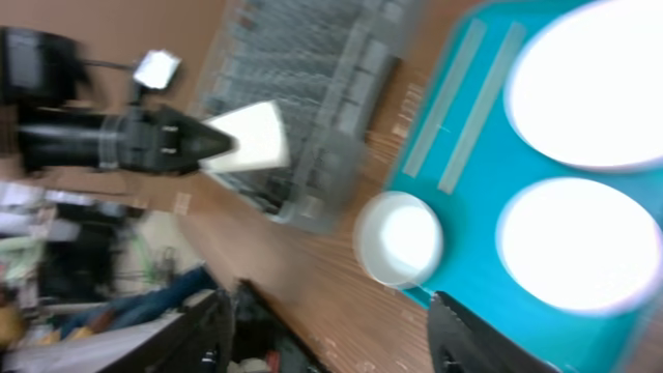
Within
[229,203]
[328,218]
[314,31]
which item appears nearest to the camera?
[328,218]

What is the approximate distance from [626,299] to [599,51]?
0.861 ft

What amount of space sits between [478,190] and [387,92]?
23.4 centimetres

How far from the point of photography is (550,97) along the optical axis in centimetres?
38.8

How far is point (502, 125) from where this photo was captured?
1.392ft

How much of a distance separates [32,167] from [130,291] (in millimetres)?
3305

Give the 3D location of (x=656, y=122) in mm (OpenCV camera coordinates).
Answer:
(316, -60, 321)

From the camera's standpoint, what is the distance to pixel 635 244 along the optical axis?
0.970 feet

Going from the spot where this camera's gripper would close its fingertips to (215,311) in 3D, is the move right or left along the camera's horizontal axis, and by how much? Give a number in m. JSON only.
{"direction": "left", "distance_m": 0.027}

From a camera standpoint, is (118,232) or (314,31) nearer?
(314,31)

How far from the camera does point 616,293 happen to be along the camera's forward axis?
0.29 m

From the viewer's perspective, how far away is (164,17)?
2.651 feet

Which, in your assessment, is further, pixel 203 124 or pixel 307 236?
pixel 307 236

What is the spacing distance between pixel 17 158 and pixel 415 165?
1.506 feet

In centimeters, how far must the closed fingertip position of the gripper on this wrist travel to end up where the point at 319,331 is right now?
49.5

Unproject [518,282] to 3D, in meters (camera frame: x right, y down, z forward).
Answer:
(0.212, 0.109, 0.373)

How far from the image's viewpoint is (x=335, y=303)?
538 millimetres

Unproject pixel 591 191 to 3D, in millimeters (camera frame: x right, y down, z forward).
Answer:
(249, 6, 316)

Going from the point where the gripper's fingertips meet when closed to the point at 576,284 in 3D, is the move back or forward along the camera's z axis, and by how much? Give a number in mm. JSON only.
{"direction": "forward", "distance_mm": 221}

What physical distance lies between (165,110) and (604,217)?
43.3 centimetres

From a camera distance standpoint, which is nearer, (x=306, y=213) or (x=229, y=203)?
(x=306, y=213)

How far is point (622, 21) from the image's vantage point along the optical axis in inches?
13.82

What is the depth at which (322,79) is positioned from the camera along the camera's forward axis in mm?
652

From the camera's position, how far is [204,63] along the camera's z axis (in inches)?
35.30

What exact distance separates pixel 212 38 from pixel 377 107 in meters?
0.56

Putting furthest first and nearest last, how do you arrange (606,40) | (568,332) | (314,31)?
(314,31) > (606,40) > (568,332)

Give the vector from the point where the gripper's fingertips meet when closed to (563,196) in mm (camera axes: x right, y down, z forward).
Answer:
(236, -24, 240)
